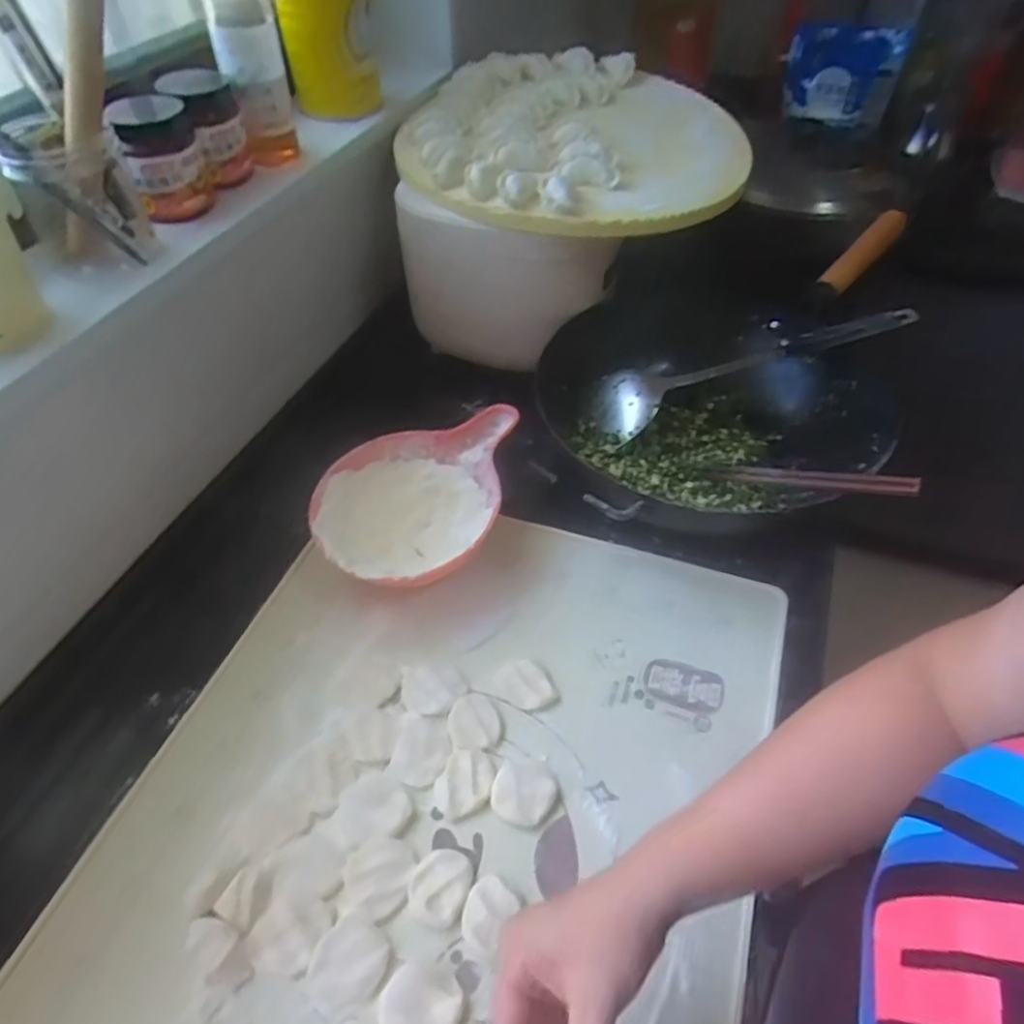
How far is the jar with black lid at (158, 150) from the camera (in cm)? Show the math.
Edge pixels: (137, 94), (189, 220)
Real size: about 12.0 cm
Size in the image = sqrt((189 - 137)^2 + (220 - 94)^2) = 136 px
Focal length: about 670 px
Distance from the camera = focal length * real size / size in the image = 670 * 12.0 / 136 = 59.1 cm
